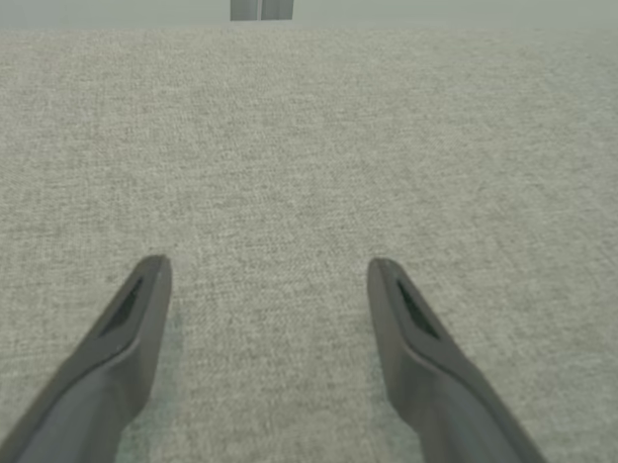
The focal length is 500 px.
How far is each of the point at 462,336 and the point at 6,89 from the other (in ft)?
0.598

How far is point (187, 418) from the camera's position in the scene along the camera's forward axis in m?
0.091

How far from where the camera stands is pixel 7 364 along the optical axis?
9.3cm

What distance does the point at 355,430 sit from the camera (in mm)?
94

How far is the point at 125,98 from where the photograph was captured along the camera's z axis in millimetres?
180

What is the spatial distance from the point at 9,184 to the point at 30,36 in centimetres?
13.0

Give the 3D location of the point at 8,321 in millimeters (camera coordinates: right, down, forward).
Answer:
(-66, 20, 101)

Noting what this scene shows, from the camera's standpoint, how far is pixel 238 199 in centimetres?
14.1

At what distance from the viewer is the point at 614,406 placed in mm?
106

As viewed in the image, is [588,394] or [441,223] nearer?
[588,394]

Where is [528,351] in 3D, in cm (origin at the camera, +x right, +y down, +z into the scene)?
(4.8, 2.7, 11.3)

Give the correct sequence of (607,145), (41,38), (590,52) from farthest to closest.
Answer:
(590,52) > (41,38) > (607,145)

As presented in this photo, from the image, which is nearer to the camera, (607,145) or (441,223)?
(441,223)

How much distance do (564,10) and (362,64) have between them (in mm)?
631

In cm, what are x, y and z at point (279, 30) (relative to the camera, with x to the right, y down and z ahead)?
(-1.5, -10.0, 24.9)

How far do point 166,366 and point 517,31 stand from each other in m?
0.271

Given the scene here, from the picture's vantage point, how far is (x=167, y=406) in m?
0.092

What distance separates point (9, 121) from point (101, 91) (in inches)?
1.42

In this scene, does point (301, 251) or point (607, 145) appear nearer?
point (301, 251)

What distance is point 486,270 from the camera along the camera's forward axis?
0.130m

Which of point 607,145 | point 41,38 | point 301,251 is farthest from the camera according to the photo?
point 41,38

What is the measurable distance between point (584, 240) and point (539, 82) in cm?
11.0

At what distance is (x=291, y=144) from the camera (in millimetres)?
166
